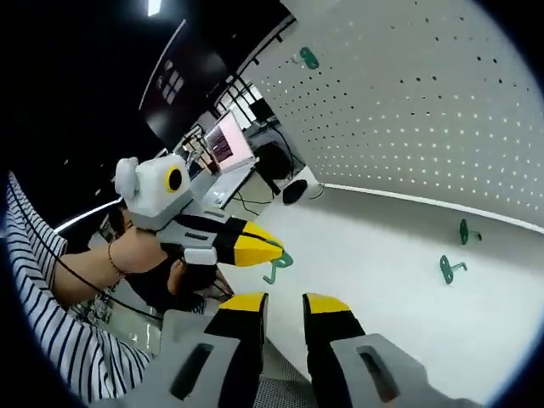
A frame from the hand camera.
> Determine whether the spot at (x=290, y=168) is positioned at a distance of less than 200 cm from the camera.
no
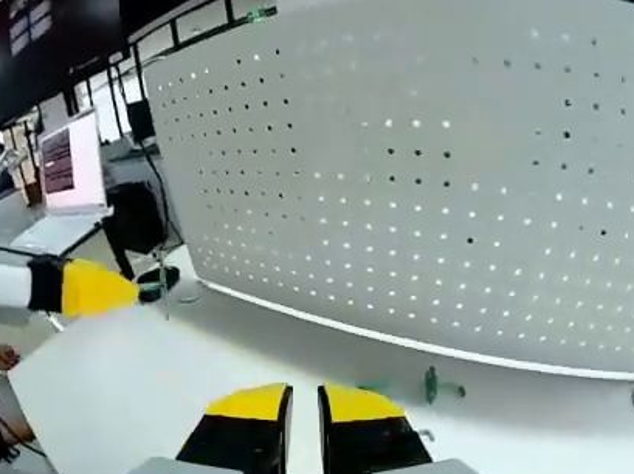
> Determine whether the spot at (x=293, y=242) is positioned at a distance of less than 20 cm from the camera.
no
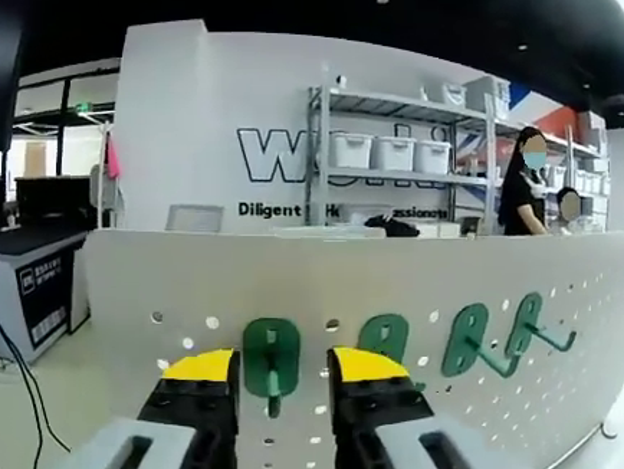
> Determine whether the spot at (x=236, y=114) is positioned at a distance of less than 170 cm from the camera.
no
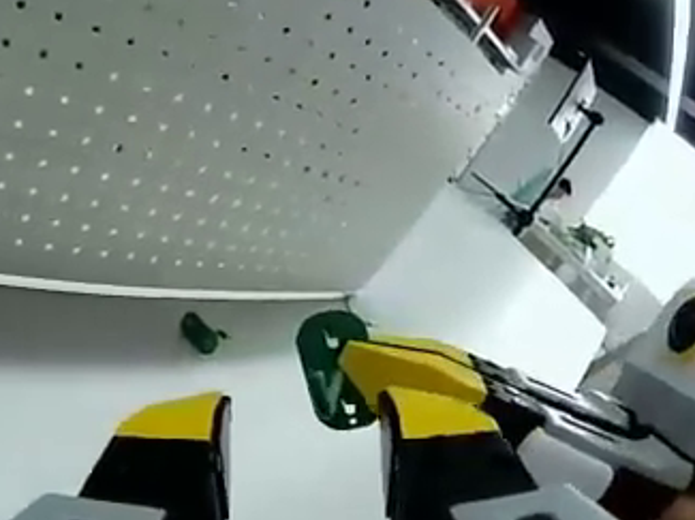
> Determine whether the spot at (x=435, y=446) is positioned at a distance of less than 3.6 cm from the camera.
no
